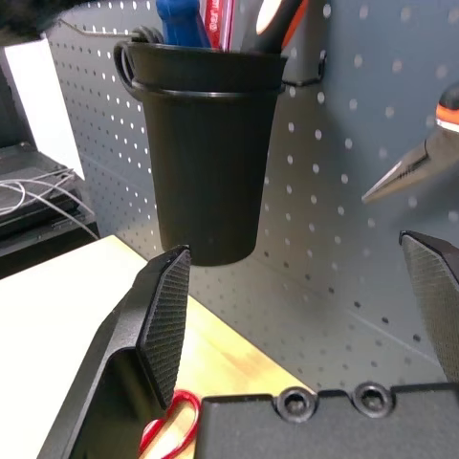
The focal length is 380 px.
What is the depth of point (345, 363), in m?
0.31
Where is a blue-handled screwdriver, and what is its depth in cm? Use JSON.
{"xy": [184, 19], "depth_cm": 19.4}
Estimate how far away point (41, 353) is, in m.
0.40
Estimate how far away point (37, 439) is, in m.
0.32
